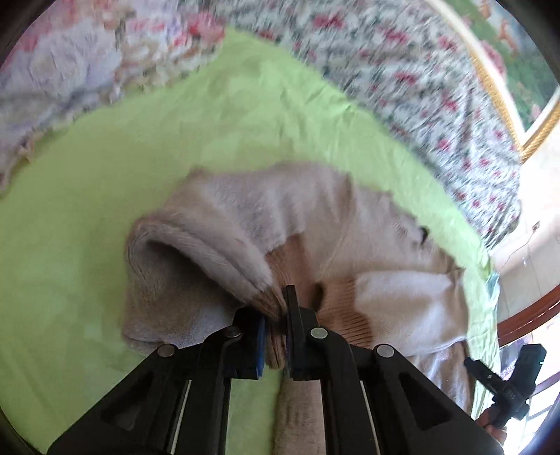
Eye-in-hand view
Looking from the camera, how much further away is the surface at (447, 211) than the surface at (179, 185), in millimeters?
272 mm
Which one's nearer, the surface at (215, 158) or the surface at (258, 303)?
The surface at (258, 303)
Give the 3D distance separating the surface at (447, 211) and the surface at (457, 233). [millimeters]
116 mm
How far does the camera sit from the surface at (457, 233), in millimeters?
487 mm
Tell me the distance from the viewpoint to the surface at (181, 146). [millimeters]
198 mm
